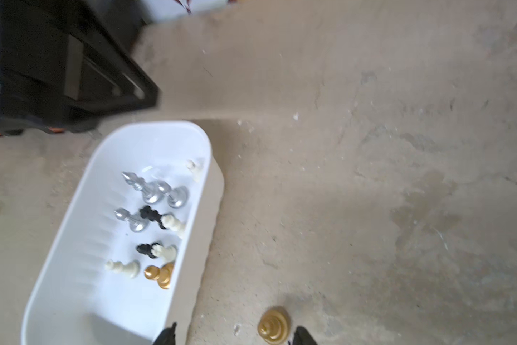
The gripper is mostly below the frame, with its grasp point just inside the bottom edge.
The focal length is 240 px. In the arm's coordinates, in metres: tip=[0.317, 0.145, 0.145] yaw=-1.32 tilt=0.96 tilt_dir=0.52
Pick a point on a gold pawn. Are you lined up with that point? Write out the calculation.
Gold pawn: at (274, 322)
Where the gripper would land if lowered vertically: (288, 334)
Error right in the image ~ -0.008 m
Error up in the image ~ 0.008 m
Image right, in the arm's axes = (cos(yaw), sin(yaw)) = (cos(-1.32), sin(-1.32)) = (0.248, -0.969)
Image up, in the arm's axes = (-sin(yaw), cos(yaw)) = (0.969, 0.248)
Move = error right * image right + error up * image up = -0.008 * (0.248, -0.969) + 0.008 * (0.969, 0.248) = (0.006, 0.010) m
Goal = tip + move = (0.317, 0.145) + (0.006, 0.010) = (0.323, 0.155) m
Distance to move = sqrt(0.006**2 + 0.010**2) = 0.012 m
Lined up (within 0.02 m)? 0.012 < 0.02, so yes
